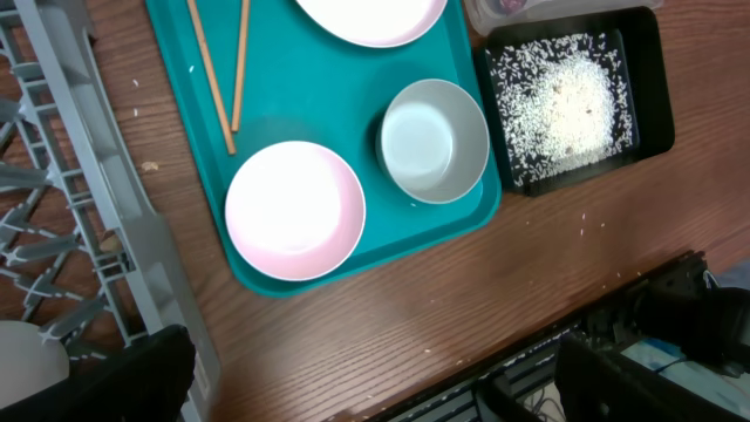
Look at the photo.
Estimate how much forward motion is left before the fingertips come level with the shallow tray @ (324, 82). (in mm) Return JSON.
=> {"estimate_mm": 324}
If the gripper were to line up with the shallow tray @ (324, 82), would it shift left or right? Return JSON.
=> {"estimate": "left"}
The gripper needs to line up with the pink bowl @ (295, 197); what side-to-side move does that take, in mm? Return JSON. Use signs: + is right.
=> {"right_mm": -74}
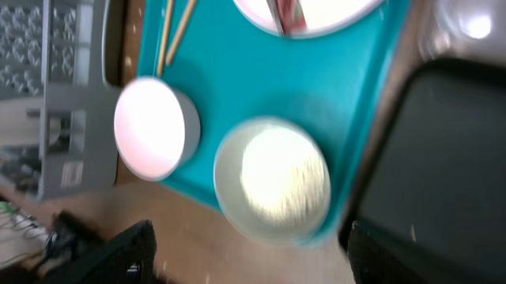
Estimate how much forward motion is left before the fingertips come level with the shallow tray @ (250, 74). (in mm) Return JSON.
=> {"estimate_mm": 227}
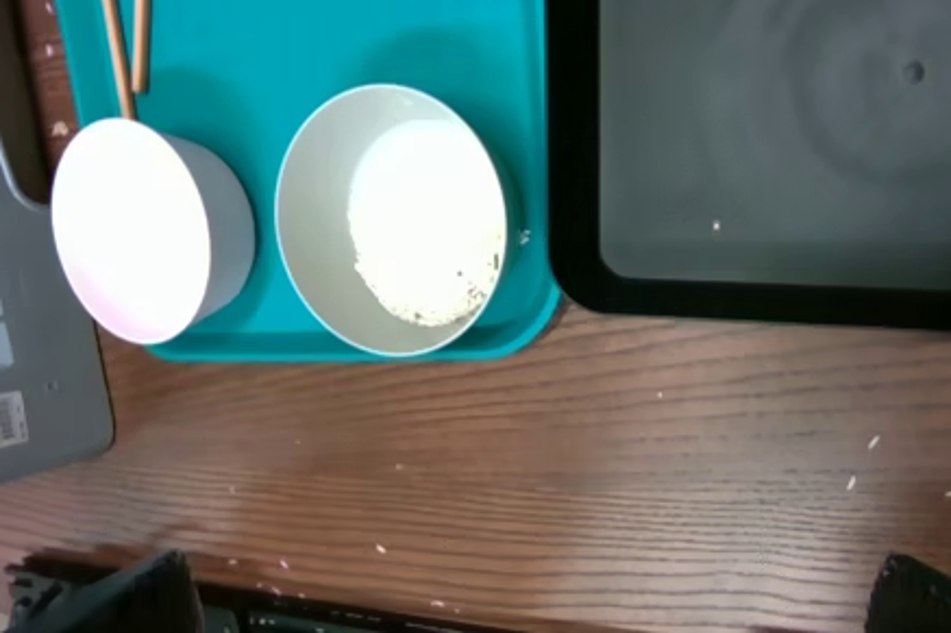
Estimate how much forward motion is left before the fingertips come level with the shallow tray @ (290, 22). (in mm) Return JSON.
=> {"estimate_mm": 326}
